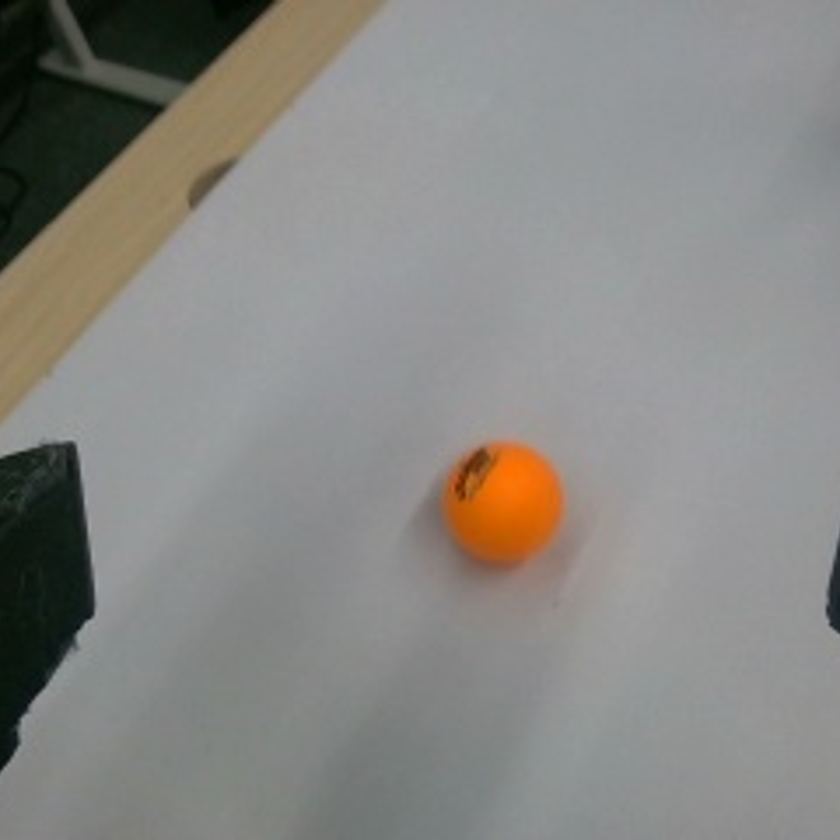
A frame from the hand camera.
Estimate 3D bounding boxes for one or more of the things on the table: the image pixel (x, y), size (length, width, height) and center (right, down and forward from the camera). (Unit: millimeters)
orange ball: [502, 502]; [38, 34, 43]; [29, 34, 262] mm

